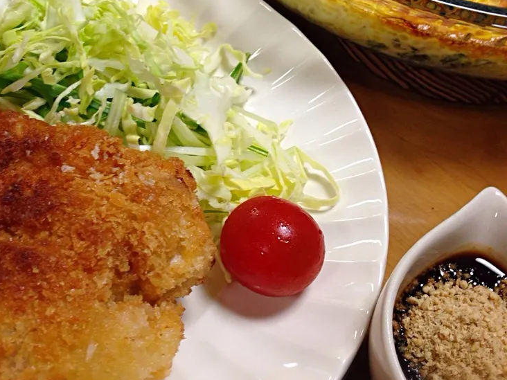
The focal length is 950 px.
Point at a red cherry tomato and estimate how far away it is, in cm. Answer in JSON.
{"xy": [272, 246], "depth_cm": 24.3}
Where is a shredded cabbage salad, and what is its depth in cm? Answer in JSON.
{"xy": [103, 79], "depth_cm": 28.9}
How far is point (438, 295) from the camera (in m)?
0.234
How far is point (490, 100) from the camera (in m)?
0.310
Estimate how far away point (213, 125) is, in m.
0.281
